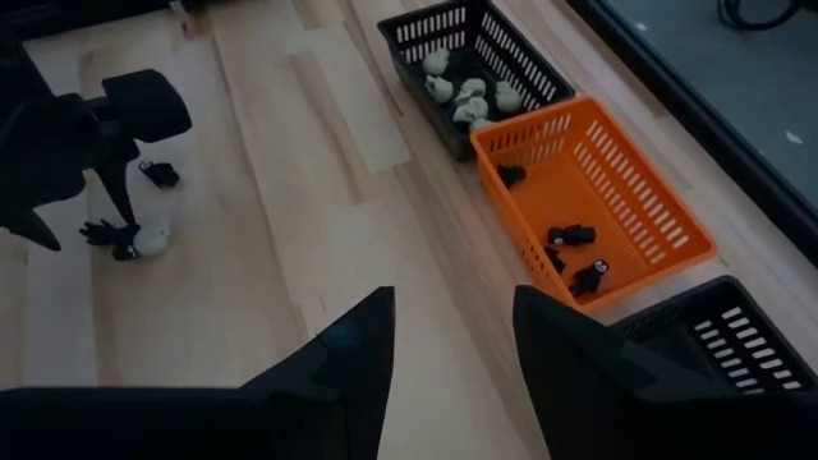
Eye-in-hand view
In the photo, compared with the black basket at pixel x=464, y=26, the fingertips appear lower.
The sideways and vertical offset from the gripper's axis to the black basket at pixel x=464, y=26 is 42 millimetres right and 105 millimetres up.
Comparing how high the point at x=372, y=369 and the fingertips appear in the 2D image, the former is lower.
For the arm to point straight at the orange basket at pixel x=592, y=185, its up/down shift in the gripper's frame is 31 millimetres down.
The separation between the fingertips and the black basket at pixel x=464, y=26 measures 385 millimetres.
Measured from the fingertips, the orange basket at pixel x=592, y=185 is 290 millimetres away.
